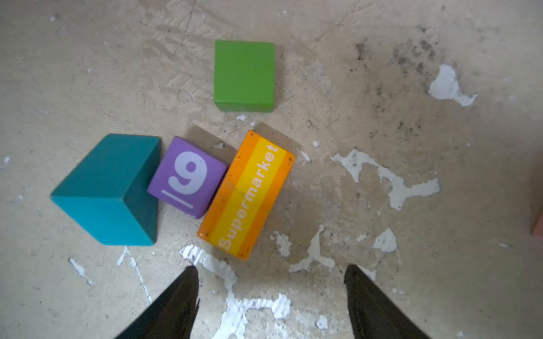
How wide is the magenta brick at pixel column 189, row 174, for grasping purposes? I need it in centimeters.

It measures about 3.0 cm.

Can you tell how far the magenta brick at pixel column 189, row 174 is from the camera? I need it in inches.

Close to 3.7 in.

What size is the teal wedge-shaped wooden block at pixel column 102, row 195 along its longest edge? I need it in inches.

Looks like 2.2 in.

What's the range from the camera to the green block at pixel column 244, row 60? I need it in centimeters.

It's about 9.6 cm away.

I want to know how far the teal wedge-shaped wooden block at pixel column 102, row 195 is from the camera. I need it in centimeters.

It's 8.1 cm away.

